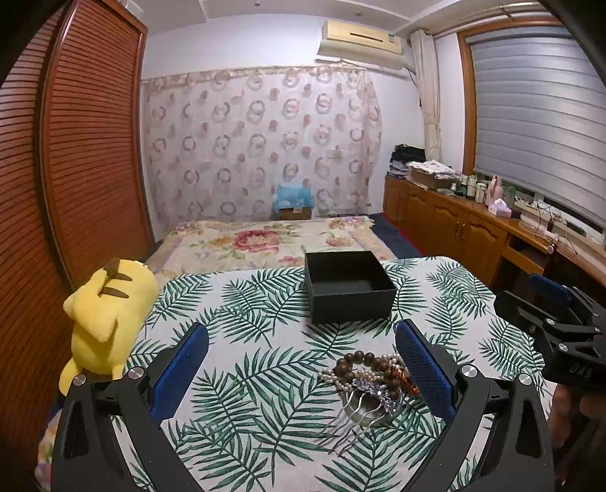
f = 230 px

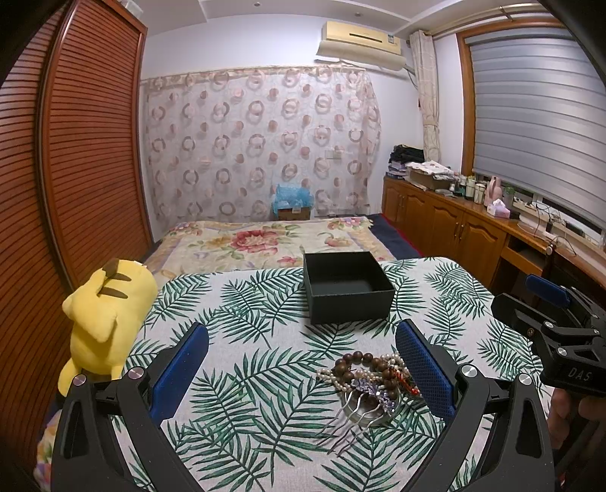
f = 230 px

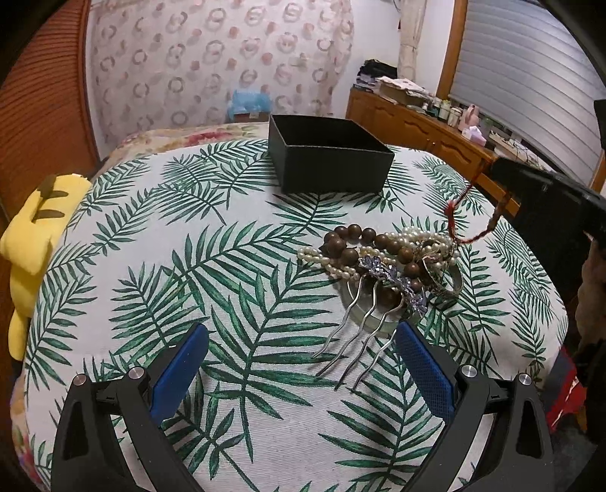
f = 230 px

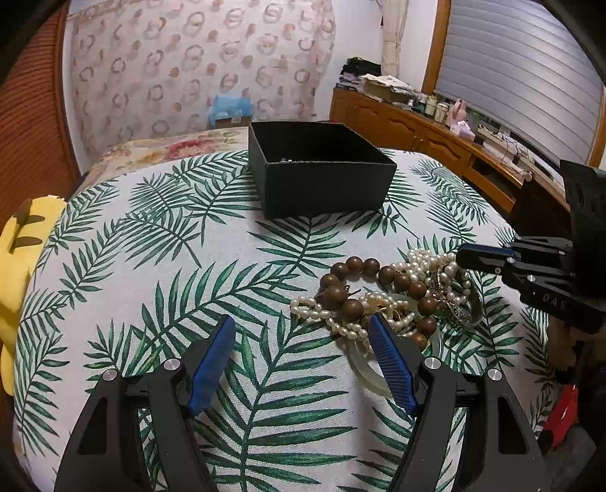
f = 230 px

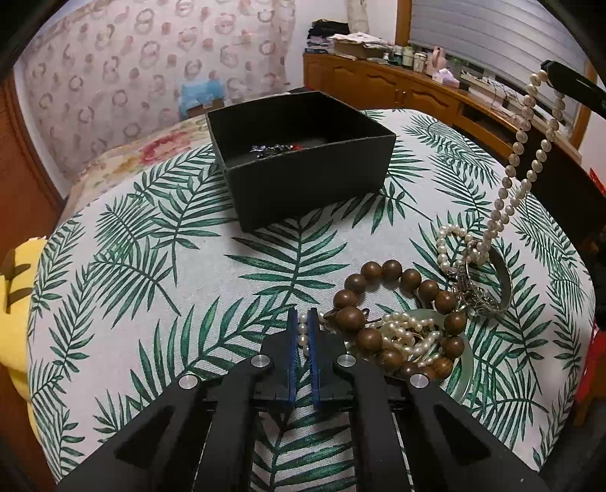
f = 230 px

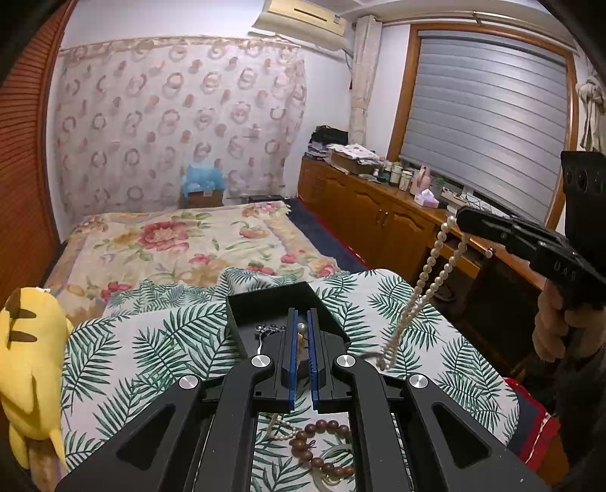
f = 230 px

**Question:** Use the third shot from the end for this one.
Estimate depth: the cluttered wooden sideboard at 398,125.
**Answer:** approximately 136 centimeters

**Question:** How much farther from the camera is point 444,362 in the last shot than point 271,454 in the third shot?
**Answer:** 23 centimeters

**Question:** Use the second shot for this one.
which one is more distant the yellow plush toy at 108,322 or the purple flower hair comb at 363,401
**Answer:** the yellow plush toy

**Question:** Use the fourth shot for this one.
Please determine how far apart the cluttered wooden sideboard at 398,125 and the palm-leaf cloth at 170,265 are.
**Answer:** approximately 171 centimeters

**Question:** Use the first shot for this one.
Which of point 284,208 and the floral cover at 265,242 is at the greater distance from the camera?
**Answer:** point 284,208

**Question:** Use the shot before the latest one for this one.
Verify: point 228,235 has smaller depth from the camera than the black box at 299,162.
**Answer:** no

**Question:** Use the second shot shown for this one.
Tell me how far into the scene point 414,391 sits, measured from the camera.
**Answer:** approximately 22 centimeters

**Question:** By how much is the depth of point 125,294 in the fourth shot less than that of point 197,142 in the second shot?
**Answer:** 165 centimeters

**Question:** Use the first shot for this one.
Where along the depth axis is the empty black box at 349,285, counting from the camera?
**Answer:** approximately 43 centimeters

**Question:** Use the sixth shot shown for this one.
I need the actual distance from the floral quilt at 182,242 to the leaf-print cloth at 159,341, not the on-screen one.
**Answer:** approximately 82 centimeters

